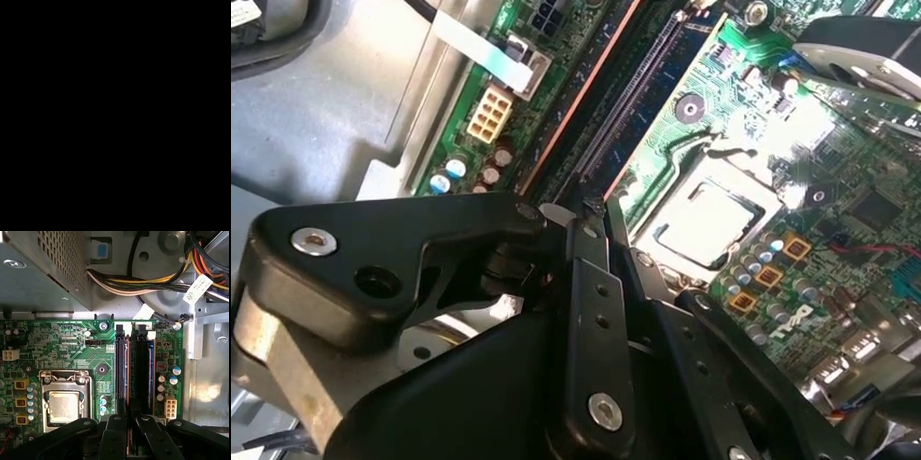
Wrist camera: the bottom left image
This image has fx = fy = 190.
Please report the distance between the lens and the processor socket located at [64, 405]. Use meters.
Roughly 0.188 m from the viewpoint.

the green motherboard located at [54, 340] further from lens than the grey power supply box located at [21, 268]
Yes

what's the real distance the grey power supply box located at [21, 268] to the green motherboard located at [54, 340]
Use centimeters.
Somewhere around 13.1 cm.

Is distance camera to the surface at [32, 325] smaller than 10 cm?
No

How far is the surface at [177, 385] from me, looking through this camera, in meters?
Its depth is about 0.191 m.

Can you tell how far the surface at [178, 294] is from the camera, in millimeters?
About 195 mm.

